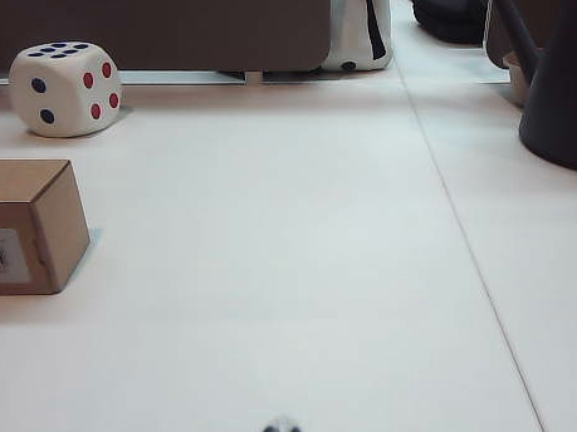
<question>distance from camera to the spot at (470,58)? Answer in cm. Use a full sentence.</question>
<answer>Relative to the camera, the spot at (470,58) sits at a depth of 85.4 centimeters.</answer>
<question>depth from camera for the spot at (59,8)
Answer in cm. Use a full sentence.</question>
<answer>The spot at (59,8) lies at roughly 72.4 centimeters from the camera.</answer>
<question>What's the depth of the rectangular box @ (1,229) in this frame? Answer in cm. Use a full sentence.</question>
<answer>The rectangular box @ (1,229) lies at roughly 36.2 centimeters from the camera.</answer>
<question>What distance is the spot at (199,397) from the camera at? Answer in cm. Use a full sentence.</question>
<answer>The z-distance from the camera to the spot at (199,397) is 30.3 centimeters.</answer>
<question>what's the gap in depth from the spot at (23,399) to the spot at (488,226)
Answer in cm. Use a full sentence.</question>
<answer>The difference in camera distance, the spot at (488,226) minus the spot at (23,399), is 13.2 centimeters.</answer>
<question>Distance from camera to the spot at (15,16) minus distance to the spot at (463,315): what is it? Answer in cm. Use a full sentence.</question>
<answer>The additional distance from the camera to the spot at (15,16), beyond the spot at (463,315), is 38.4 centimeters.</answer>
